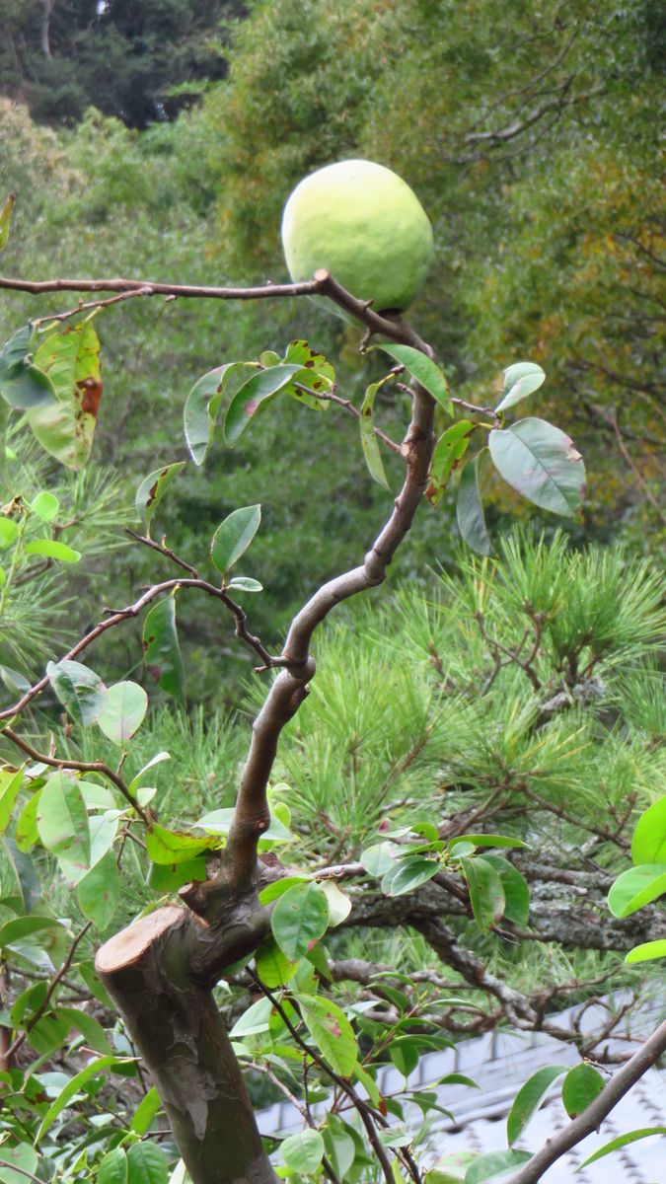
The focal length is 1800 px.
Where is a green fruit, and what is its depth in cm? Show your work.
Location: (359, 233)
Edge pixels: (296, 187), (424, 279)
Size in the image = sqrt((424 - 296)^2 + (279 - 187)^2) = 158 px
True size: about 9.8 cm
Depth = focal length * true size / size in the image = 1800 * 9.8 / 158 = 111.6 cm
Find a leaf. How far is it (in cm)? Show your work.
Location: (70, 395)
Edge pixels: (64, 463), (76, 325)
Size in the image = sqrt((76 - 64)^2 + (463 - 325)^2) = 139 px
True size: about 8.7 cm
Depth = focal length * true size / size in the image = 1800 * 8.7 / 139 = 112.7 cm
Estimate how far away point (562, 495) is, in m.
1.065
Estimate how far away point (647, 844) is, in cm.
109.8
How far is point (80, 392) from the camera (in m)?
1.124
